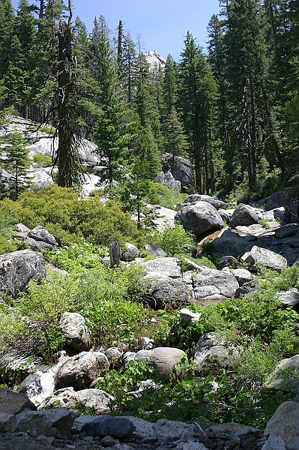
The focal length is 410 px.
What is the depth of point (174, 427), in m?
3.72
